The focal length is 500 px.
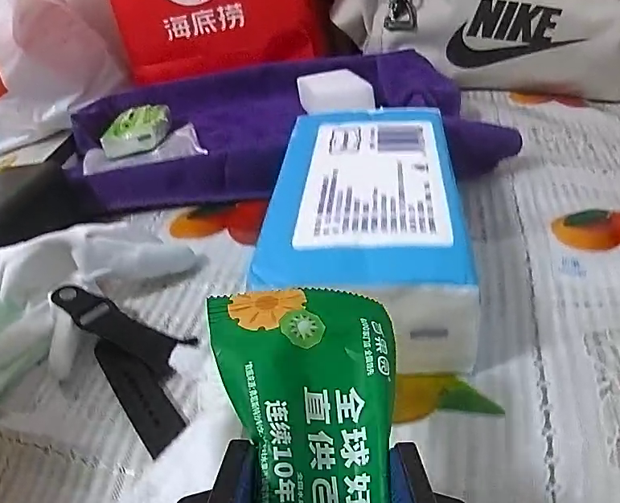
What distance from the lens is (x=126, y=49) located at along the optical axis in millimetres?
541

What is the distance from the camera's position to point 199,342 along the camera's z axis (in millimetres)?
242

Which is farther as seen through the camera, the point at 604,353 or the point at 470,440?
the point at 604,353

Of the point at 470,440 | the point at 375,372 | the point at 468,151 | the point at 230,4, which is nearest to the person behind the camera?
the point at 375,372

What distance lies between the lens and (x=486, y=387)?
0.196 meters

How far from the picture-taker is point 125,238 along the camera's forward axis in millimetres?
269

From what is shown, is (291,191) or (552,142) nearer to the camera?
(291,191)

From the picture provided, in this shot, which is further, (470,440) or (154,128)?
(154,128)

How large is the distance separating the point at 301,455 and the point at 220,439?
8.1 cm

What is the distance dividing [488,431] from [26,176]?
33.3 cm

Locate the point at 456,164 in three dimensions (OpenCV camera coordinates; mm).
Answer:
(97, -60, 320)

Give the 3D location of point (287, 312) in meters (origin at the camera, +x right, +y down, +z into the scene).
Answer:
(-0.006, 0.016, 0.131)

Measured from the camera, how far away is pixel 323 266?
186 mm

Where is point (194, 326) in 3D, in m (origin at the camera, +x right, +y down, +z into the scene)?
(-0.061, 0.039, 0.254)

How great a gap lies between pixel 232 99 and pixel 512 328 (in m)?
0.381

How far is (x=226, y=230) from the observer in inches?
12.52

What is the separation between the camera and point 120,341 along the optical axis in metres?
0.242

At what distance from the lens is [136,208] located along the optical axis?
360mm

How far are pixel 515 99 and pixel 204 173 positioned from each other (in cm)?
30.9

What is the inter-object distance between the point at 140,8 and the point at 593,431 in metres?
0.573

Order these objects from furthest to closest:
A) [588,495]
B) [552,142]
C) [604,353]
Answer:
[552,142] → [604,353] → [588,495]

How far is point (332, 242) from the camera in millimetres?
196

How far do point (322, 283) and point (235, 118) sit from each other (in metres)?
0.325
